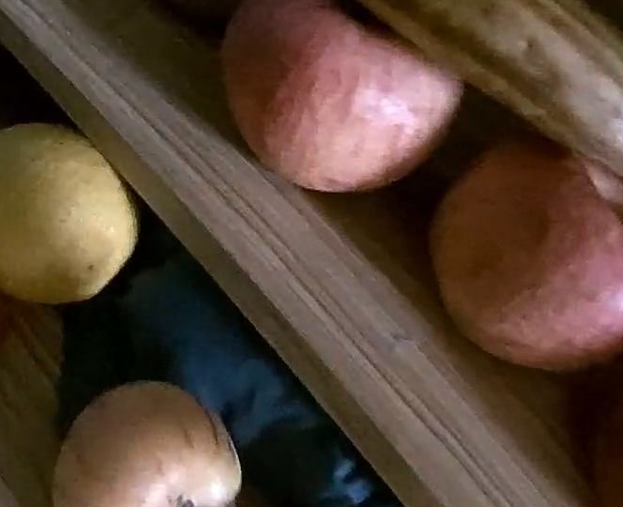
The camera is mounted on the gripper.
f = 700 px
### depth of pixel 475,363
Somewhere near 19.3cm.

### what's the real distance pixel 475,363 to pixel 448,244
Somewhere around 3.4cm.

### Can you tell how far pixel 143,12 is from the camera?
The depth is 22.8cm.

